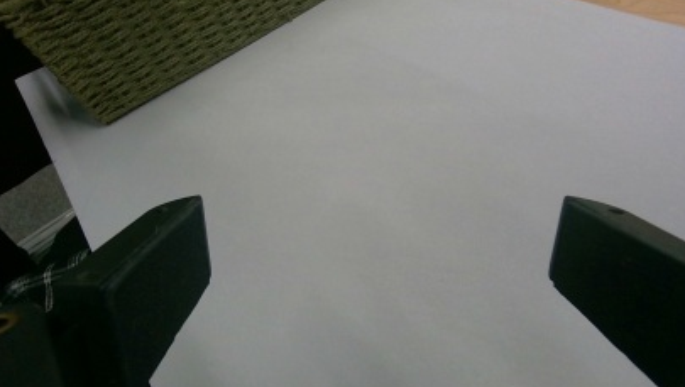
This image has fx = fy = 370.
> Estimate the distance between the camera and the basket seen at (156, 34). Answer in cm.
I'd say 35.5 cm.
> the depth at the spot at (543, 12) in cm?
The camera is 37.0 cm from the spot at (543, 12).
> Let me check the distance from the spot at (48, 208) to the basket seen at (156, 34). Answer in cm.
Best guess: 120.8 cm.
> Which is farther from the spot the photo was taken from, the spot at (279, 125) or the spot at (469, 159)?
Looks like the spot at (279, 125).
> The spot at (469, 159) and the spot at (193, 217): distance in cm?
Best guess: 23.3 cm.
> Please determine whether the spot at (523, 245) is closer to the camera than the spot at (120, 225). Answer yes or no.
Yes.
> What's the range from the camera to the spot at (48, 208) in cm?
That's 122.7 cm.
> Between the spot at (279, 125) and the spot at (543, 12), what's the distance in cm?
Close to 29.0 cm.
